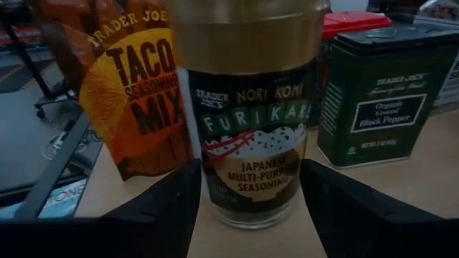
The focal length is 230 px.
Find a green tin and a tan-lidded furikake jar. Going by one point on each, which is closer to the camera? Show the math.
Green tin: pixel (380, 101), depth ≈ 13.1 cm
Tan-lidded furikake jar: pixel (251, 135), depth ≈ 8.7 cm
Comparison: 8.7 < 13.1
Answer: tan-lidded furikake jar
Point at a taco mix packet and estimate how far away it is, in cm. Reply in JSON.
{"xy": [140, 93], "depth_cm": 13.5}
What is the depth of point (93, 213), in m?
0.141
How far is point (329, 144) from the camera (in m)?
0.155
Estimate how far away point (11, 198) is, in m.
0.353
